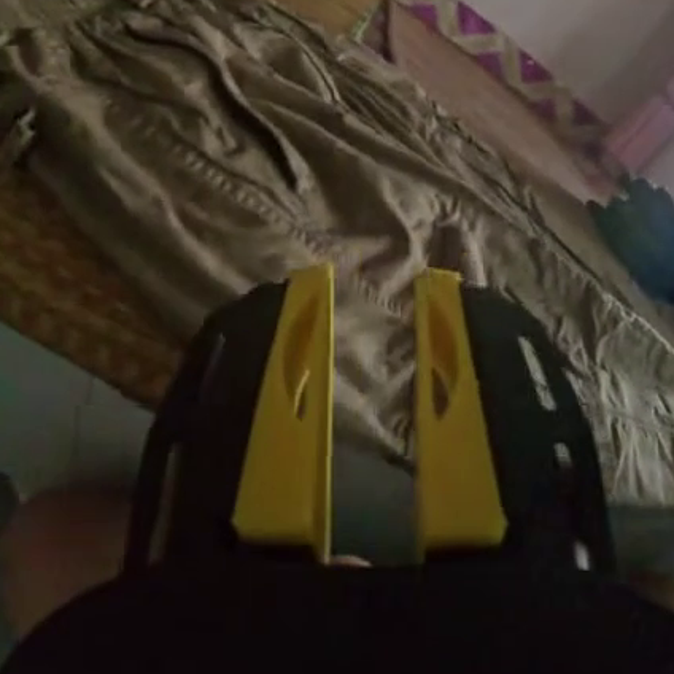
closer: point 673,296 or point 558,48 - point 673,296
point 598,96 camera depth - 2.25 meters
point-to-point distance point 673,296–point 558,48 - 2.00 meters
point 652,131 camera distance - 2.03 meters
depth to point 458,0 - 1.94 meters
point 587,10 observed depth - 1.87 meters
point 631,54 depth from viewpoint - 2.01 meters
